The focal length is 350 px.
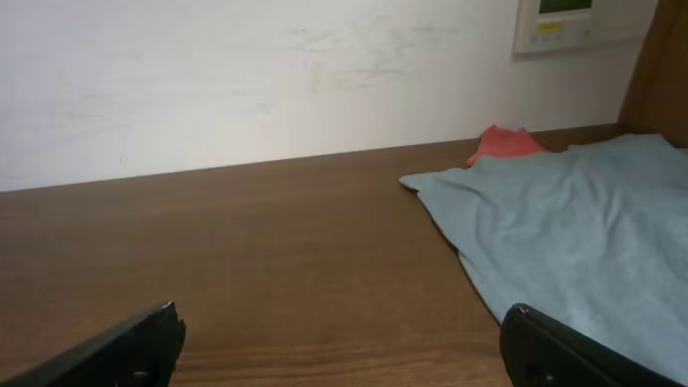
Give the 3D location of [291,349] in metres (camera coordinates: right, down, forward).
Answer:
(-0.040, 0.128, 0.283)

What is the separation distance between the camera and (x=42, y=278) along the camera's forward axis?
0.395 metres

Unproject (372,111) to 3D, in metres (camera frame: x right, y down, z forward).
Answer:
(0.054, -0.139, 0.600)

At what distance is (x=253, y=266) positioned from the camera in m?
0.380

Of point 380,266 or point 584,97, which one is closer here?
point 380,266

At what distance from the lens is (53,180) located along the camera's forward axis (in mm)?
618

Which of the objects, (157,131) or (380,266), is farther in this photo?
(157,131)

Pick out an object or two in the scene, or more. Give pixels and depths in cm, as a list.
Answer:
- small wall panel (564, 22): 53.4 cm
- grey-blue shirt (569, 237): 34.5 cm

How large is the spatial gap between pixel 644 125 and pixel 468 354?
23.72 inches

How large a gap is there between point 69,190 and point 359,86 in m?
0.532

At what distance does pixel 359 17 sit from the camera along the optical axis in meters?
0.528

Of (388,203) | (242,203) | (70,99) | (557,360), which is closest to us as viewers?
(557,360)

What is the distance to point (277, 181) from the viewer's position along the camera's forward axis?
1.819 feet

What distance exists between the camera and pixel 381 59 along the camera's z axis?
1.836 ft

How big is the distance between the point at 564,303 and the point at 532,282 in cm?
3.2

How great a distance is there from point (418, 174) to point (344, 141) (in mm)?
164

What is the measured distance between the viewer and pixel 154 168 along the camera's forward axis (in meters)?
0.620

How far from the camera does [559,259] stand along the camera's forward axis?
1.056ft
